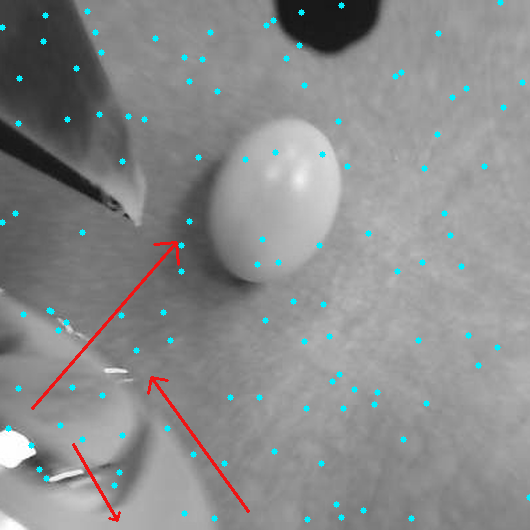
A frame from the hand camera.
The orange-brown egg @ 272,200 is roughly 5 centimeters across.
